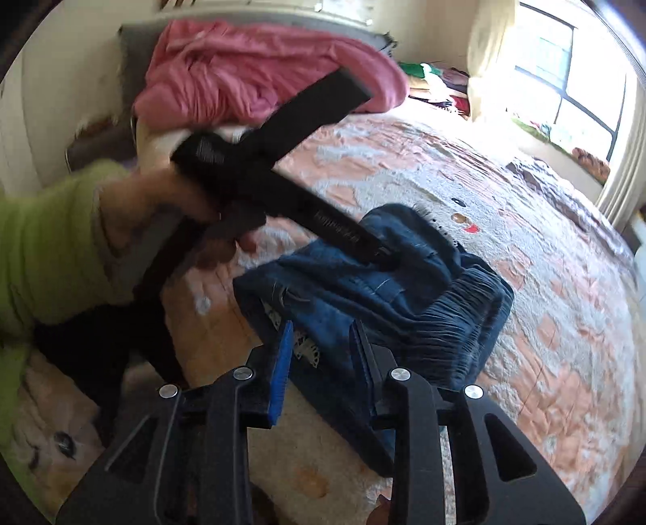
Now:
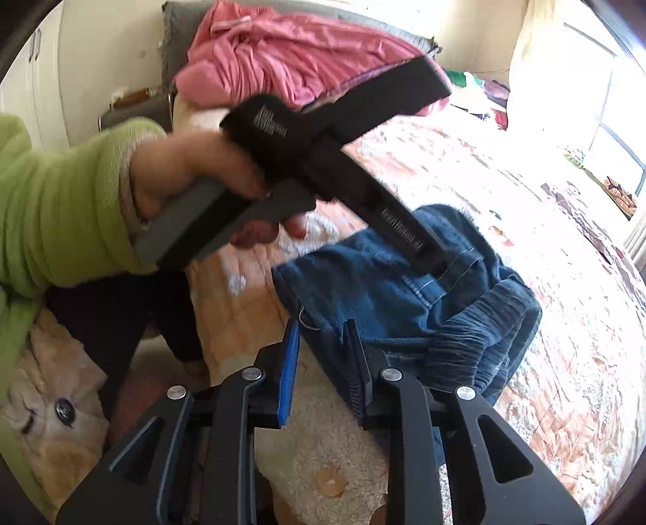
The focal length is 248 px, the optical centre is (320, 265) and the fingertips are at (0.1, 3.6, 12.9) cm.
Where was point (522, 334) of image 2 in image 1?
[488, 319]
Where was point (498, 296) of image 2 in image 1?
[467, 284]
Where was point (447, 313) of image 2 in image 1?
[418, 308]
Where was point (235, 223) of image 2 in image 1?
[196, 247]
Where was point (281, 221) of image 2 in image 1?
[236, 240]
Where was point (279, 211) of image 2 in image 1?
[232, 231]
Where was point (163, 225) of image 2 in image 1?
[134, 255]
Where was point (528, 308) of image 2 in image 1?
[496, 293]
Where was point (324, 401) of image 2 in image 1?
[297, 405]
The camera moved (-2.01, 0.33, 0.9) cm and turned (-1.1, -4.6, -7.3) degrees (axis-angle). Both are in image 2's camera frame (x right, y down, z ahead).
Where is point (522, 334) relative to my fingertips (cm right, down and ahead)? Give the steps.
Same point in image 1: (488, 319)
Lens distortion: too large to triangulate
Depth by eye: about 14.5 cm
Right of the camera: about 16.2 cm
Down from the camera: about 5.5 cm
From the fingertips = (right, down, depth) - fingertips = (16.2, 5.5, 14.5) - (0.1, 3.6, 12.9) = (16.1, 1.9, 1.6) cm
Would the fingertips close on that exact spot? no
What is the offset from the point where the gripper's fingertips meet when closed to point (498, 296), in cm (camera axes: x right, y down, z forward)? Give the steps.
Same point in image 1: (467, 284)
Lens distortion: too large to triangulate
Depth by eye: about 14.1 cm
Right of the camera: about 12.5 cm
Down from the camera: about 2.2 cm
From the fingertips = (right, down, depth) - fingertips = (12.5, 2.2, 14.1) - (0.1, 3.6, 12.9) = (12.4, -1.4, 1.2) cm
Would the fingertips close on that exact spot? no
